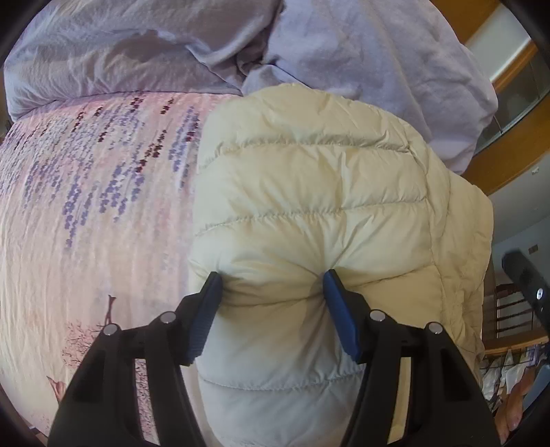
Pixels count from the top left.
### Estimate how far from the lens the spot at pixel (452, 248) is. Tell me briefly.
From the lens, the spot at pixel (452, 248) is about 12.2 centimeters away.

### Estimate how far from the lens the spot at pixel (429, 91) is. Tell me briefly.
From the lens, the spot at pixel (429, 91) is about 22.3 centimeters away.

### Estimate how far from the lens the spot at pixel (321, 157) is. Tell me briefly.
From the lens, the spot at pixel (321, 157) is about 12.0 centimeters away.

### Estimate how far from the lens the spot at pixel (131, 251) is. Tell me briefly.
From the lens, the spot at pixel (131, 251) is about 16.2 centimeters away.

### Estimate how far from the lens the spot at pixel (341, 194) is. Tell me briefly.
From the lens, the spot at pixel (341, 194) is about 11.7 centimeters away.

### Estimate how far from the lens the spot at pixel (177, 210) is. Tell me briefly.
From the lens, the spot at pixel (177, 210) is about 19.1 centimeters away.

